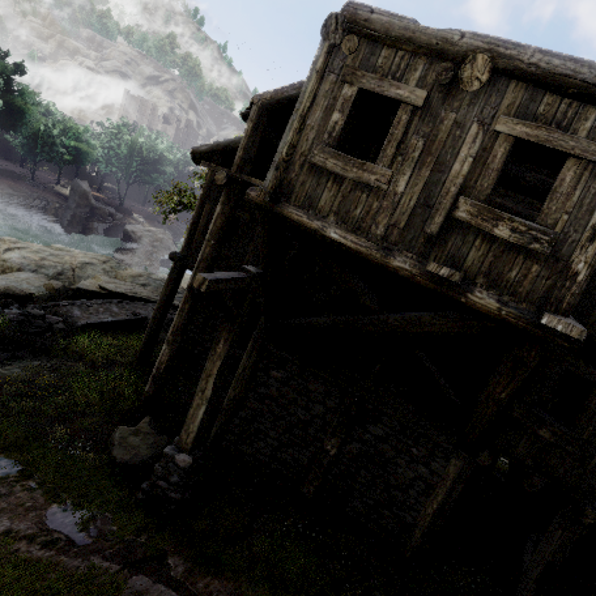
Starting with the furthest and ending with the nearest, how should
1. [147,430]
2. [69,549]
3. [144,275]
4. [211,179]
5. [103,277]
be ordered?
[144,275], [103,277], [211,179], [147,430], [69,549]

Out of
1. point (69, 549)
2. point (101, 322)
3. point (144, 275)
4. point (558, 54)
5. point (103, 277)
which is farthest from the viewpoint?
point (144, 275)

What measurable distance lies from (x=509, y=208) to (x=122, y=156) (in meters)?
60.3

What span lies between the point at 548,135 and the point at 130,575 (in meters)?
8.28

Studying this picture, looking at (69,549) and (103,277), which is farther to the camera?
(103,277)

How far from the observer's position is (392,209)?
613cm

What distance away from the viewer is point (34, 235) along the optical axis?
4011cm

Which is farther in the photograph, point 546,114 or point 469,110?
point 469,110

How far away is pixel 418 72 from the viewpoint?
19.9ft

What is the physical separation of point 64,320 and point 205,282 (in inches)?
577

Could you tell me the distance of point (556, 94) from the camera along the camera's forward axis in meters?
5.38

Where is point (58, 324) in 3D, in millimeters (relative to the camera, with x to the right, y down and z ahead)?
(-9160, 1124, 16809)

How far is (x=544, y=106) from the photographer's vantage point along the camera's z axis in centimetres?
543

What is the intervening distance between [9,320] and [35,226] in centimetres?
3204

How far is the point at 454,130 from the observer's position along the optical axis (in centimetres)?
586

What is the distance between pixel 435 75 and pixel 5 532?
29.2 ft

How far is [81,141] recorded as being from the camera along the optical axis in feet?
186

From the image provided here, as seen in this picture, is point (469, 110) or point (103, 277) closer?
point (469, 110)

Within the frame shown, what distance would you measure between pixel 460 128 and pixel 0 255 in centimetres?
2584

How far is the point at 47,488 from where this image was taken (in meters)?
7.19

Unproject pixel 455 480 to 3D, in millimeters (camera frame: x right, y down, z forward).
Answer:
(3087, 3573, 7677)

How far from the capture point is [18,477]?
7244mm

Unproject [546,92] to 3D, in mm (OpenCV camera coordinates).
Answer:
(3225, -2630, 5422)
